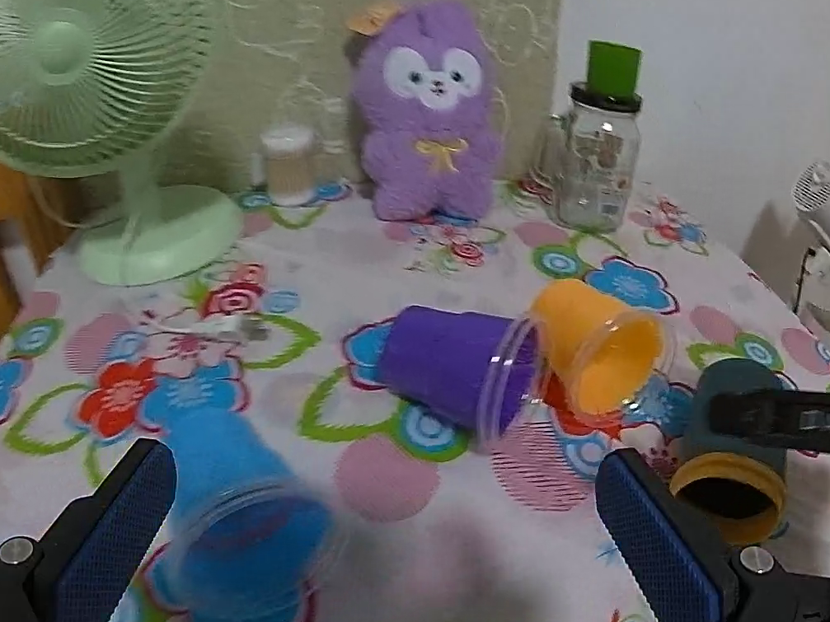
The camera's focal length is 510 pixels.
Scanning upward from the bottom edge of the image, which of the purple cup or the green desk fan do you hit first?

the purple cup

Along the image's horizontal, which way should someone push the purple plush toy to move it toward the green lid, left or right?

right

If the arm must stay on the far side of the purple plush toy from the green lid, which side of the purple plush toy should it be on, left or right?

left

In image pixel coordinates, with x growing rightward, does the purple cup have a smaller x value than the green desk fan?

no

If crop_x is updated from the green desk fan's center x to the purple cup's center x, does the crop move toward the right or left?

right

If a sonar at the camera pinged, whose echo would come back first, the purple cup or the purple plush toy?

the purple cup

